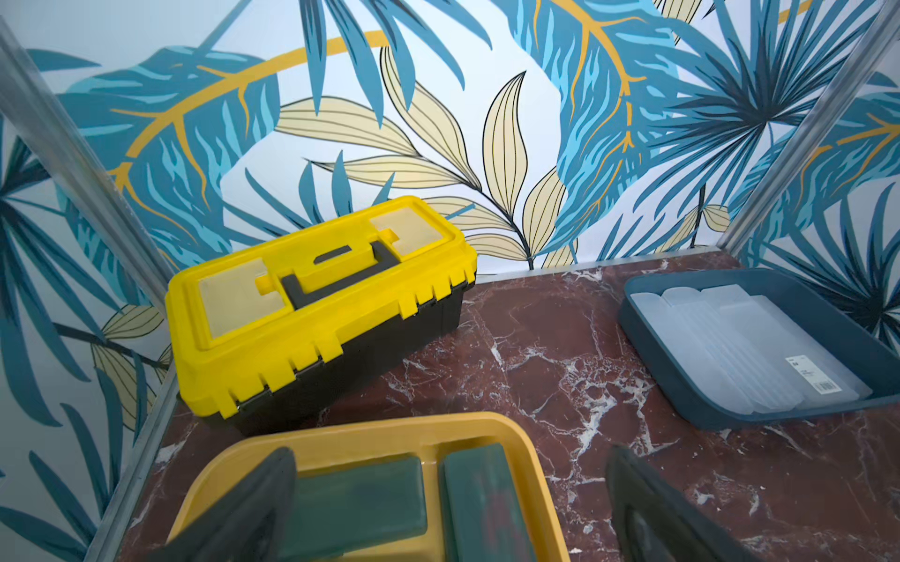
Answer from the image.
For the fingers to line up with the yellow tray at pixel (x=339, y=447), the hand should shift 5 inches to the left.
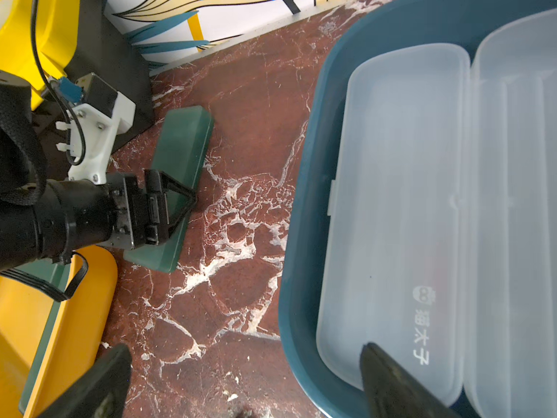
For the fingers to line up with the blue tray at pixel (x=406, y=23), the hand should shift 4 inches to the right.
